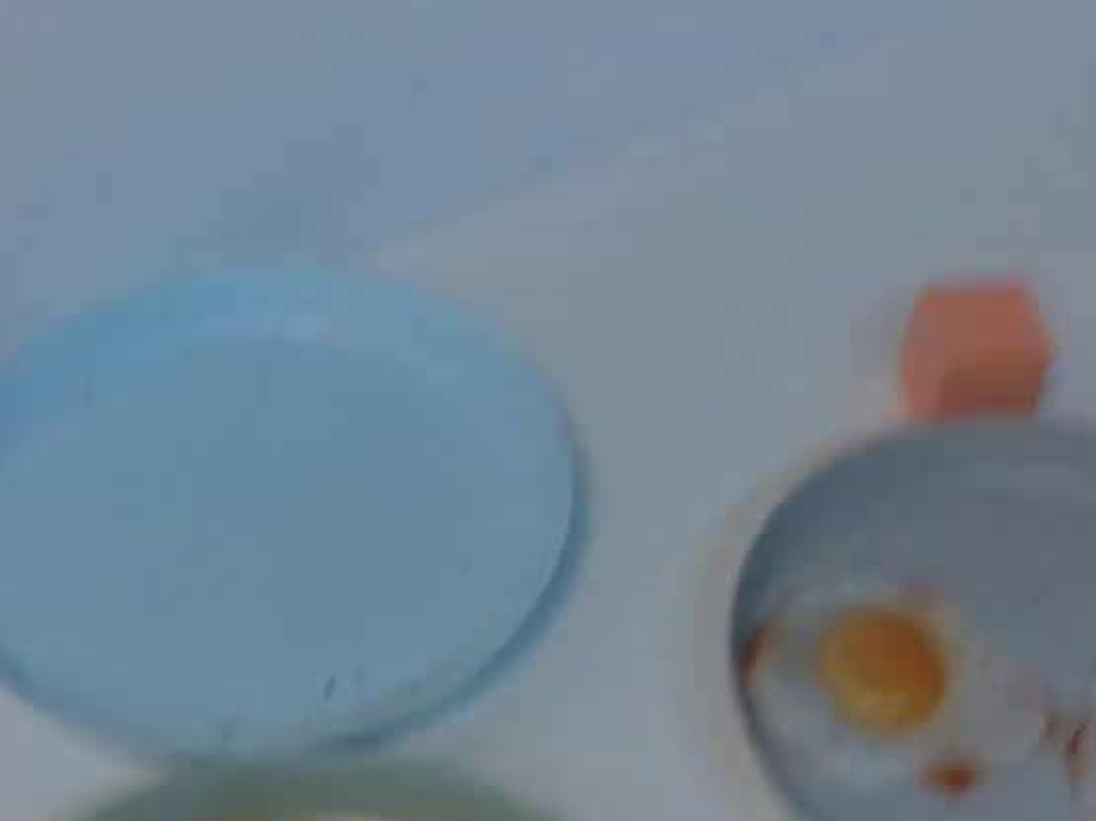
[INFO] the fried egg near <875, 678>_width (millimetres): 76
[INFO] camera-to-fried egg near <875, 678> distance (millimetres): 497
